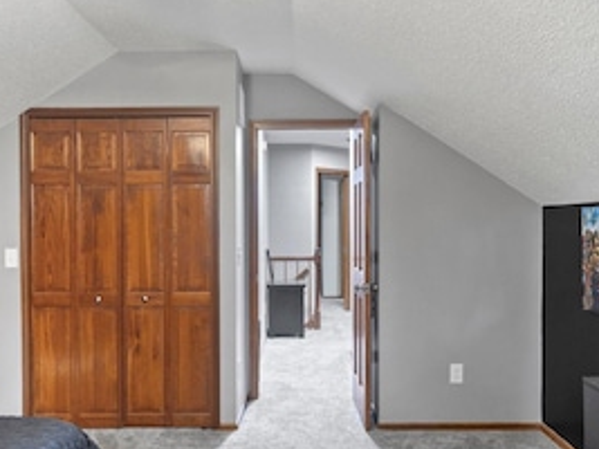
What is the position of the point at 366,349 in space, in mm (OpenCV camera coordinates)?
(421, 787, 4019)

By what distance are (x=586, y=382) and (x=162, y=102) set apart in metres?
2.95

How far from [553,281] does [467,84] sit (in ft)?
5.64

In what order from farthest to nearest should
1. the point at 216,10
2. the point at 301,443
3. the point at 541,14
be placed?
the point at 301,443 → the point at 216,10 → the point at 541,14

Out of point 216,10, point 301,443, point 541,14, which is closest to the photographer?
point 541,14

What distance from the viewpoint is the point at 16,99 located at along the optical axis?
3878mm

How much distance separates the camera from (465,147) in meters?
3.86

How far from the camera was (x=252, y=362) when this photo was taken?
15.8 ft

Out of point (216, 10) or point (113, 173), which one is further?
point (113, 173)

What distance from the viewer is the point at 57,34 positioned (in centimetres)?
346

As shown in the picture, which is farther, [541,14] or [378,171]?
[378,171]

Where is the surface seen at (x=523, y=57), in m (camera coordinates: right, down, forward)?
(0.81, -0.61, 2.30)

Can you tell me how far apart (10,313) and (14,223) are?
59 cm

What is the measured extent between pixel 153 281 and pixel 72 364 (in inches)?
29.5

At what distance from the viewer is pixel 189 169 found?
13.3ft

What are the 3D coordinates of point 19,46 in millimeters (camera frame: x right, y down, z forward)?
(-1520, -965, 3361)

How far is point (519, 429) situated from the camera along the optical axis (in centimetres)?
414

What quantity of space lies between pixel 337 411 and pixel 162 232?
177cm

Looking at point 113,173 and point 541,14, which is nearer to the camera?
point 541,14

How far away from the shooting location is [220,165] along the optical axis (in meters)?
4.07

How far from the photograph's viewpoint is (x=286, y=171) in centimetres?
918

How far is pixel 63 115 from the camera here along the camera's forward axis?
160 inches

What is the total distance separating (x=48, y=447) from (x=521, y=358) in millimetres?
3094
